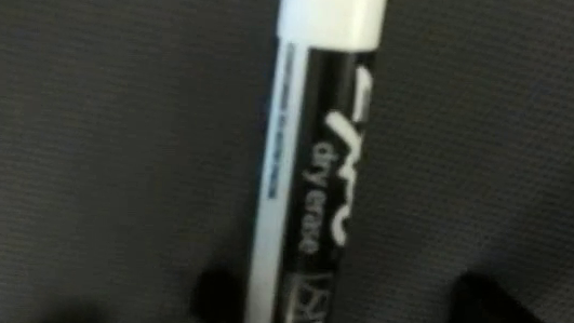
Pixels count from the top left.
How far into the scene is the marker seen at column 309, row 196, counting from the camera? Answer: 14.2 centimetres
Estimate how far pixel column 532, row 104 lies from the marker seen at column 309, row 196 in the physical scene. Answer: 4.5 centimetres
How far apart, point to point, are pixel column 133, row 23 and pixel column 423, row 317? Answer: 8.4 centimetres
Range to pixel column 133, row 23? Answer: 14.1 centimetres
Tell me the distance from the camera to pixel column 470, row 59. Answer: 14.9 centimetres
Let me know the depth of pixel column 423, row 317. Answer: 16.7 centimetres
From where this photo was taken, how far away is pixel column 463, row 299? Answer: 16.5 centimetres
From pixel column 0, row 151, how far is pixel column 463, row 299? Answer: 9.6 centimetres
